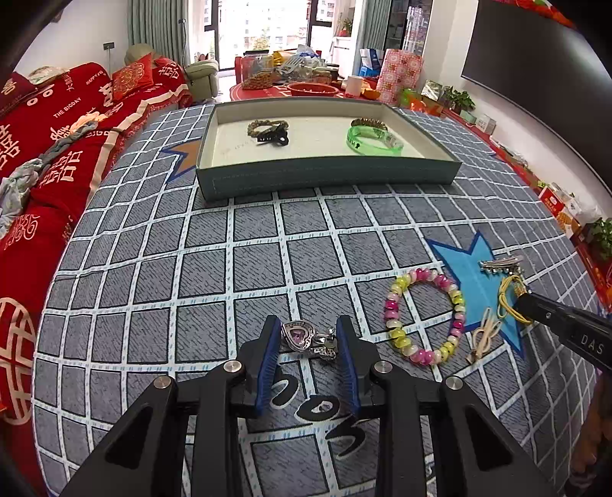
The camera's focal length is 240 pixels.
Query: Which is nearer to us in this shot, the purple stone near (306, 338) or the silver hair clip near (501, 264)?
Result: the purple stone
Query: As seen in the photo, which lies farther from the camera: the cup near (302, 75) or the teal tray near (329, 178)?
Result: the cup
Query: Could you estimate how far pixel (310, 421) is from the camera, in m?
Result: 0.103 metres
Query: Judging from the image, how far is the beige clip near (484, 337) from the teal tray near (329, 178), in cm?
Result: 18.8 centimetres
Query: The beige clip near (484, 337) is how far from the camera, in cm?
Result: 13.1 centimetres
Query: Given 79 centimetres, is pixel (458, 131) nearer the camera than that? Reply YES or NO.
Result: YES
